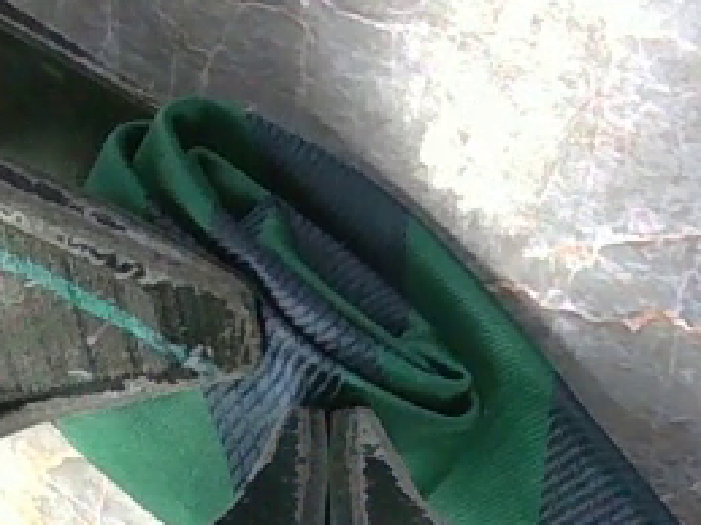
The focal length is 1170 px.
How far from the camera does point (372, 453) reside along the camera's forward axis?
12.3cm

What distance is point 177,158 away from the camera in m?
0.149

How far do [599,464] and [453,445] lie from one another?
0.019 metres

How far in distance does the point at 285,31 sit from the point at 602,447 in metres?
0.073

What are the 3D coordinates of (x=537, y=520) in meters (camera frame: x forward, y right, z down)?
(0.151, 0.024, 0.034)

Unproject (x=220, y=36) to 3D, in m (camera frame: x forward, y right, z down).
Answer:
(0.174, -0.019, -0.033)

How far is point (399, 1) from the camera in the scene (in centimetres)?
16.1

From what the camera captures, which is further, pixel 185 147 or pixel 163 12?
pixel 163 12

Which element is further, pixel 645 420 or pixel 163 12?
pixel 163 12

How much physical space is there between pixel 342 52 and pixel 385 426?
0.054 m

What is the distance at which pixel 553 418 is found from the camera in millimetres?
154

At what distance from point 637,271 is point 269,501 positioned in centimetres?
6.6

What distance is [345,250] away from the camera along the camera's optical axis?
0.521 ft

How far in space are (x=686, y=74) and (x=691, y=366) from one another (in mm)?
37

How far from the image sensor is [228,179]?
0.501 ft

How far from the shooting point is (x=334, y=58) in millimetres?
167

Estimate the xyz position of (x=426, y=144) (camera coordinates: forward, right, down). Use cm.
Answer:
(16.3, 1.0, -1.6)

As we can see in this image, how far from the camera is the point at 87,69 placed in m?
0.157

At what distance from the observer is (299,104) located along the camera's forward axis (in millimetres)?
170

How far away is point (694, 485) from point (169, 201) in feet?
0.255
